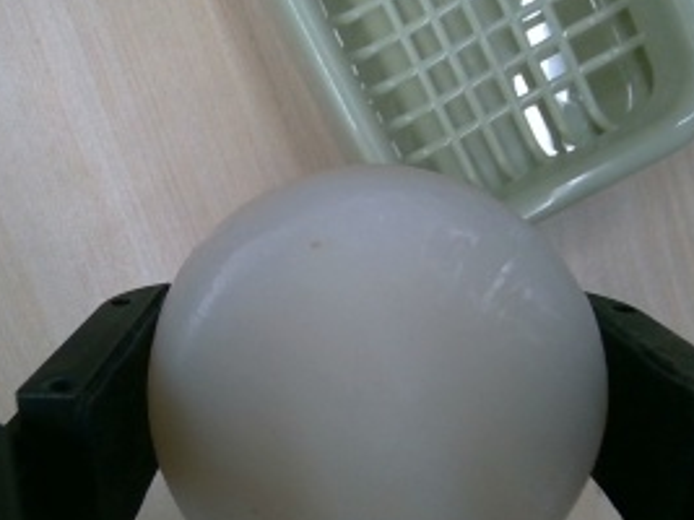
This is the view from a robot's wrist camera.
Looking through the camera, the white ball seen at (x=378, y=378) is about 2.8 inches away.
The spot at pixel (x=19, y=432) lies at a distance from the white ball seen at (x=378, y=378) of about 1.7 inches.
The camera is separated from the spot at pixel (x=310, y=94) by 6.4 inches.
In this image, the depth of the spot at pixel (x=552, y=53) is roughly 6.3 inches.
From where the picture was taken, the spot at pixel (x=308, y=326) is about 2.8 inches away.
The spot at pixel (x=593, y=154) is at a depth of 5.6 inches.
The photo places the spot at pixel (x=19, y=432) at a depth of 2.5 inches.
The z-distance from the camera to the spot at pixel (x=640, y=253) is 6.8 inches.
